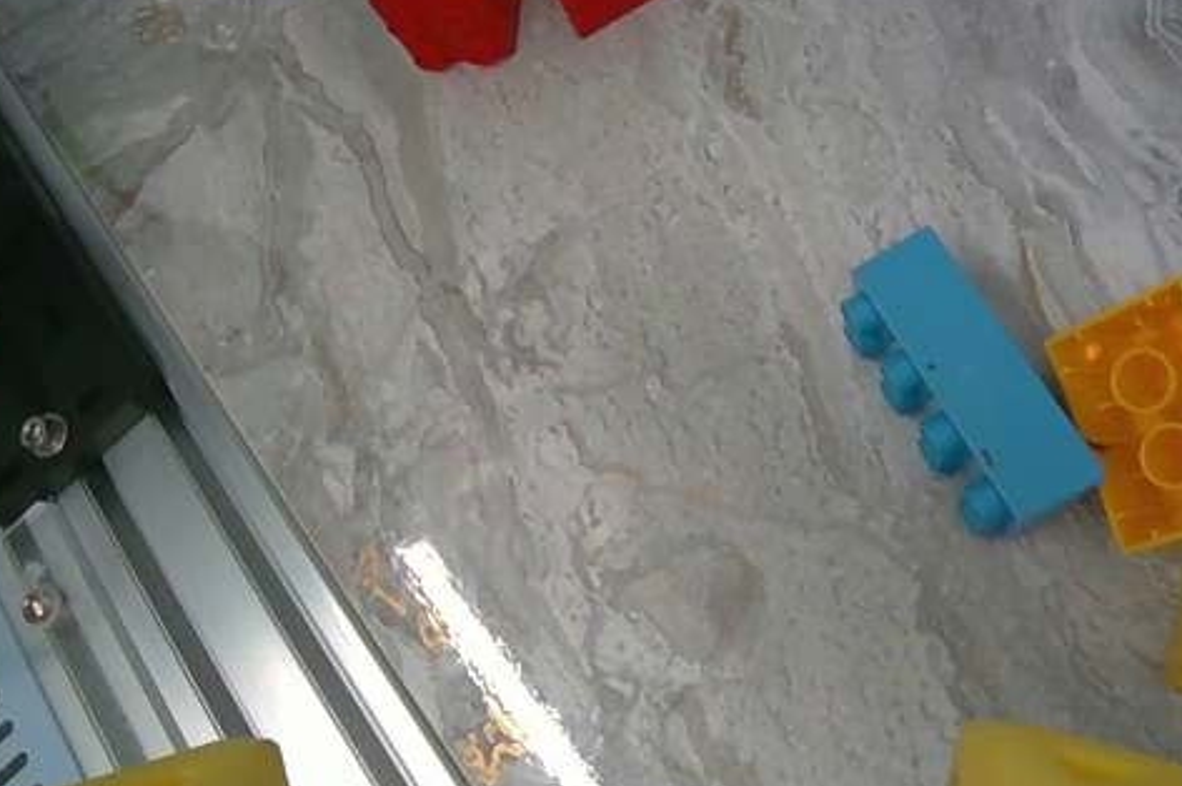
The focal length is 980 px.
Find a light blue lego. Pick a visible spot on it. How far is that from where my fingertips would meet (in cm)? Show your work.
Where the fingertips would meet: at (618, 776), depth ≈ 9.3 cm
Light blue lego: at (975, 414), depth ≈ 19.6 cm
Ahead = object depth - fingertip depth = 19.6 - 9.3 = 10.3 cm
Right of the fingertips ≈ 7.3 cm
Down from the fingertips ≈ -3.4 cm
Straight-line distance = sqrt(ahead^2 + right^2 + down^2) = sqrt(10.3^2 + 7.3^2 + (-3.4)^2) = 13.1 cm
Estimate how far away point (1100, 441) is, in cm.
20.1
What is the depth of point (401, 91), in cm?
29.5
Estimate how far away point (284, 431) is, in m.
0.28
